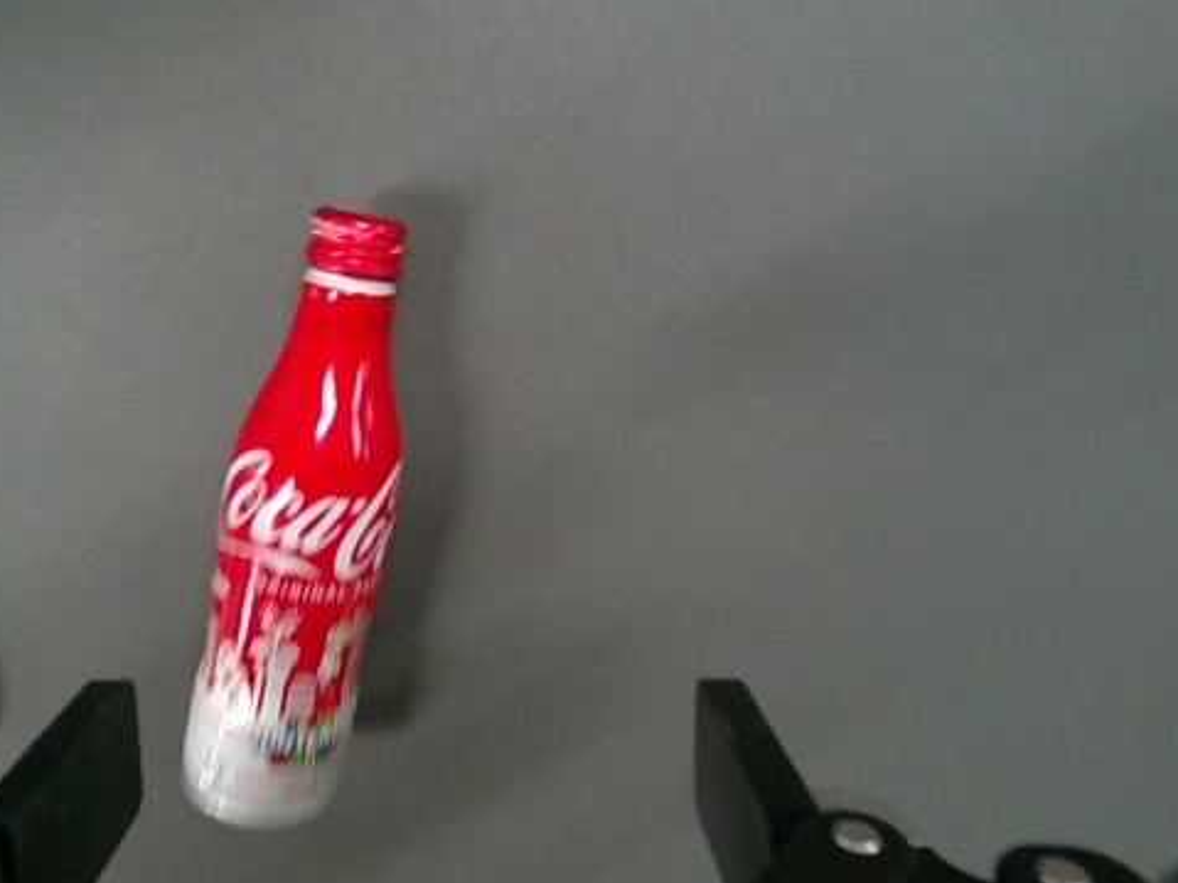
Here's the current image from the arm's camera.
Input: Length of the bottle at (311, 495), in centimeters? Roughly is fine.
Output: About 18 centimeters
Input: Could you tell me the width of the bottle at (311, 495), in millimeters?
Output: About 47 millimeters
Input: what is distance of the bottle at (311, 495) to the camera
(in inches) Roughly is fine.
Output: About 10 inches
